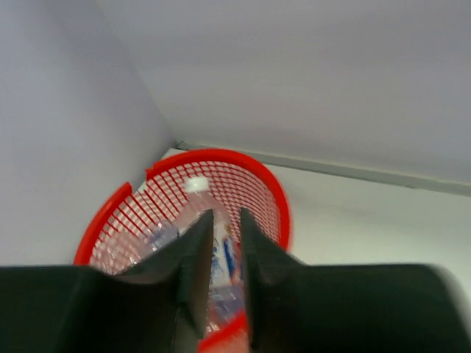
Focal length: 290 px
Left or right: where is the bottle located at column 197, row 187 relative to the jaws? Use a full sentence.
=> Relative to the end effector, the bottle located at column 197, row 187 falls on the left.
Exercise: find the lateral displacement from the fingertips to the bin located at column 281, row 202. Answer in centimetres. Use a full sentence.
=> The lateral shift required before the jaws line up with the bin located at column 281, row 202 is 5.3 cm right.
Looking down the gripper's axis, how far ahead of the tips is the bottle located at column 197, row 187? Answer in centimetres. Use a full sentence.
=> The remaining forward travel before the fingers are even with the bottle located at column 197, row 187 is 14.9 cm.
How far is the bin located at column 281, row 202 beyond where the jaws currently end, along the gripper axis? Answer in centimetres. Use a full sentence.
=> The along-axis distance from the fingertips to the bin located at column 281, row 202 works out to 9.7 cm.
